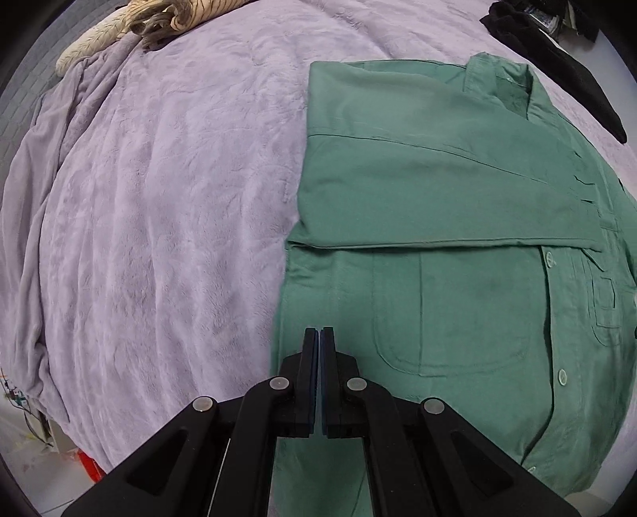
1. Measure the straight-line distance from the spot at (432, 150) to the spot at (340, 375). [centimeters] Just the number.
21.0
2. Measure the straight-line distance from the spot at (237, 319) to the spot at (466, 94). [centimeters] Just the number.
35.8
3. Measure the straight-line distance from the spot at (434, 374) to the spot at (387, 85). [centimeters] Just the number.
28.6
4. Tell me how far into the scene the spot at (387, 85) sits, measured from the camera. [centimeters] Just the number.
20.5
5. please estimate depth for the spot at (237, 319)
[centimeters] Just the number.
18.7
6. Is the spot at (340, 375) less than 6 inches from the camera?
yes
